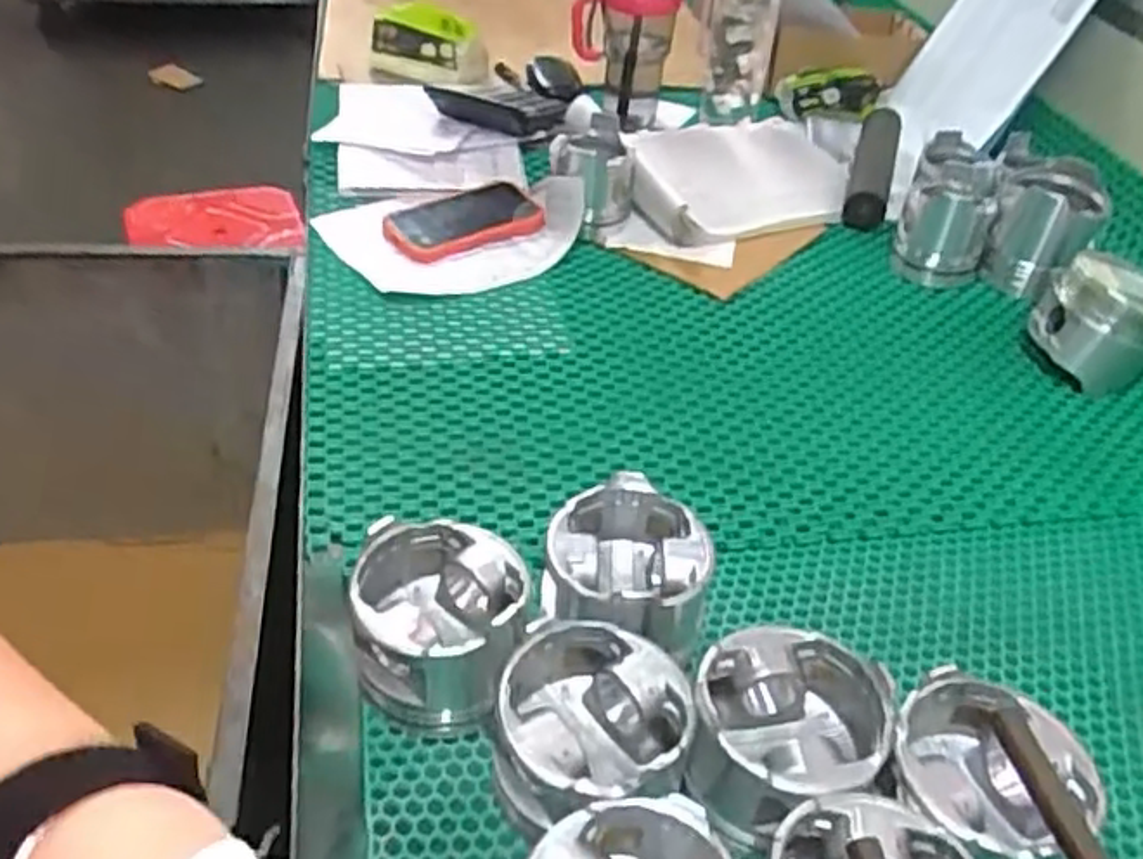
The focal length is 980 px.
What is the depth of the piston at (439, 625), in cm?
57.4
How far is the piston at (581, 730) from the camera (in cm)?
51.8
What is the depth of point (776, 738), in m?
0.49
